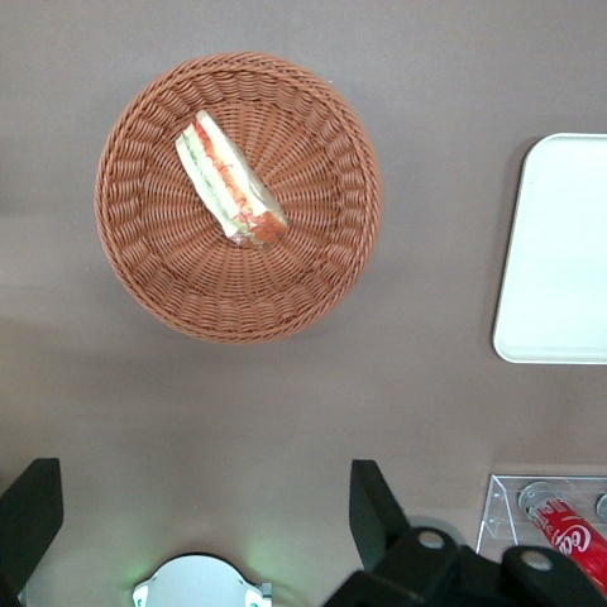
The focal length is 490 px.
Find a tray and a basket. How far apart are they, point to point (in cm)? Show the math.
Tray: pixel (586, 253), depth ≈ 56.3 cm
Basket: pixel (154, 272), depth ≈ 55.5 cm
Gap in the image plane ≈ 49.7 cm
Depth gap = 56.3 − 55.5 = 0.8 cm
Total distance = √(gap in the image plane² + depth gap²) = √(49.7² + 0.8²) = 49.7 cm
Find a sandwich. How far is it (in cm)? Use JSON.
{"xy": [230, 185], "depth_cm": 44.7}
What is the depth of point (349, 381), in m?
0.617
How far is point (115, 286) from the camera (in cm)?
58.4
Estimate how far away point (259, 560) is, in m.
0.703
